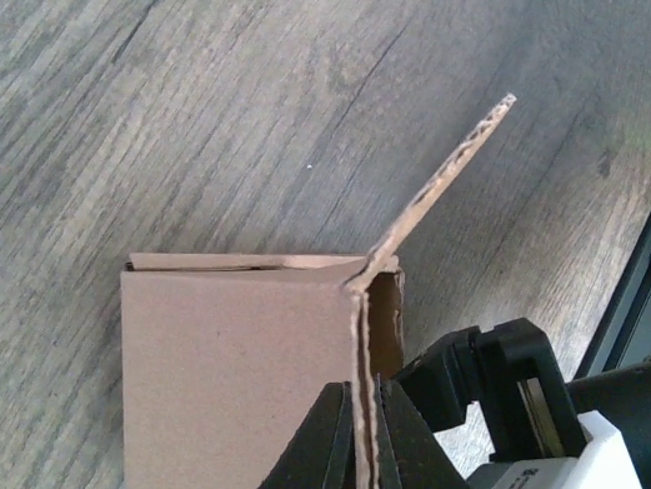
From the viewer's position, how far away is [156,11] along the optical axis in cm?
23.1

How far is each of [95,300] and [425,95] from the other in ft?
0.633

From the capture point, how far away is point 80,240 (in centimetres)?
22.6

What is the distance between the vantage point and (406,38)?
0.258 meters

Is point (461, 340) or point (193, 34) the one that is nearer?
point (461, 340)

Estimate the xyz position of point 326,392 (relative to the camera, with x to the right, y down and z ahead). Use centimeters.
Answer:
(0.0, 2.6, 8.7)

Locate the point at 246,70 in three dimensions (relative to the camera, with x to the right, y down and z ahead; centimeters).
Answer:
(-3.8, -8.5, 24.0)

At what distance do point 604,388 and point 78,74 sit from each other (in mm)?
245

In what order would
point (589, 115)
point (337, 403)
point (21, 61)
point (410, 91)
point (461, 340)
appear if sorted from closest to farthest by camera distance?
point (337, 403) < point (461, 340) < point (21, 61) < point (410, 91) < point (589, 115)

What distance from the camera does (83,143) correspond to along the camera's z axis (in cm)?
22.6

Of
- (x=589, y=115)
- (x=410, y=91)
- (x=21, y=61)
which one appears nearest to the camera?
(x=21, y=61)

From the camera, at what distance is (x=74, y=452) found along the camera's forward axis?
22.7cm

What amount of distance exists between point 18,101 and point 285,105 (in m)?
0.117

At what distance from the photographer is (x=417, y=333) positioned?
262 millimetres

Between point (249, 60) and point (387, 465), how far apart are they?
0.717 ft

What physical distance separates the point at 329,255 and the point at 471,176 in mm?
93

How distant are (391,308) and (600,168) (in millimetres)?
165

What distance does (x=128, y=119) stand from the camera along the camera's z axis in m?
0.229

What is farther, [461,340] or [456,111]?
[456,111]

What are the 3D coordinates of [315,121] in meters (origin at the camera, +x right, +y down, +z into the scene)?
(-0.005, -0.062, 0.248)

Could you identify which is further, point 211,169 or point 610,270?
point 610,270

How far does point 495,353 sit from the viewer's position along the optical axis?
0.471 feet

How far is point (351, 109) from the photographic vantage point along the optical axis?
0.828 feet
